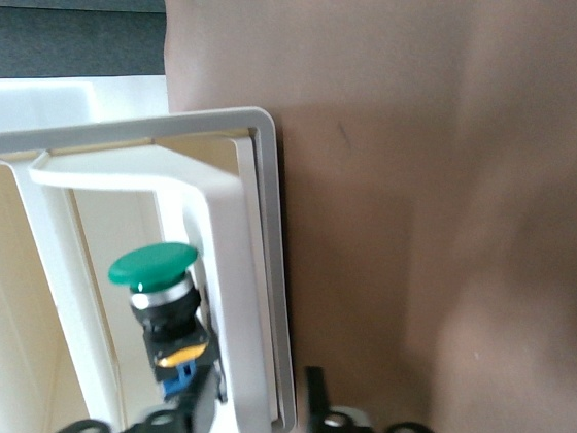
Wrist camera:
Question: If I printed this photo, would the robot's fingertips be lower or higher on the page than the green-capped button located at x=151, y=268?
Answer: lower

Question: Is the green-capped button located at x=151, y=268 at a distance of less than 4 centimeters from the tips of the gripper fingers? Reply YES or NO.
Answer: NO

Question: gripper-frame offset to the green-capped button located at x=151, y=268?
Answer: left 4.4 centimeters, then up 5.5 centimeters, then forward 0.7 centimeters

